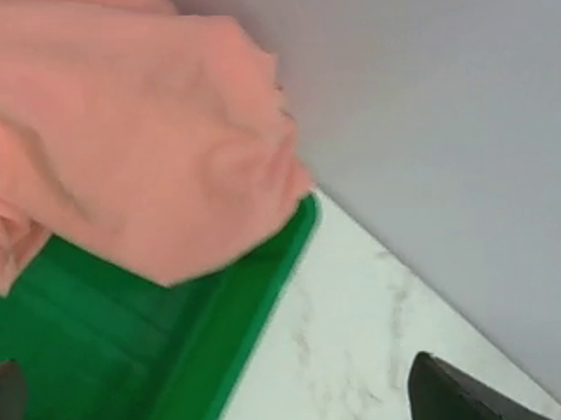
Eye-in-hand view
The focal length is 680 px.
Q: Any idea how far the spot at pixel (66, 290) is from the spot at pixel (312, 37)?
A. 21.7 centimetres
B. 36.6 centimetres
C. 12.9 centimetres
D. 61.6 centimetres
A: A
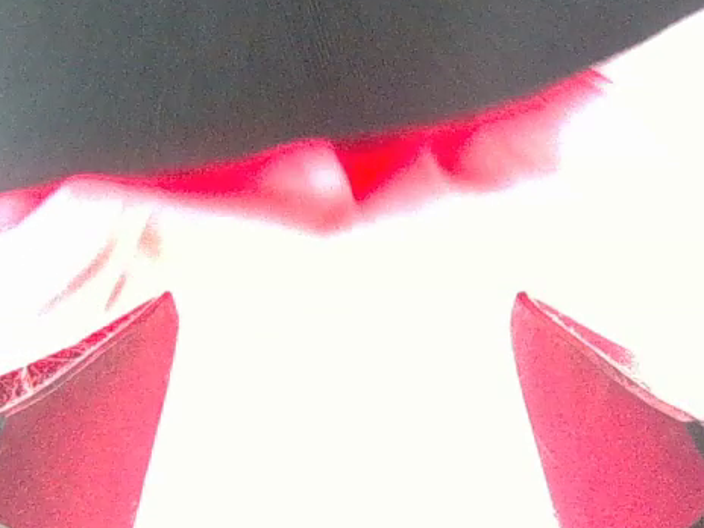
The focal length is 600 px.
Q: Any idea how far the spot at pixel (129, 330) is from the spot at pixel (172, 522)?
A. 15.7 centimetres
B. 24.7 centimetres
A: A
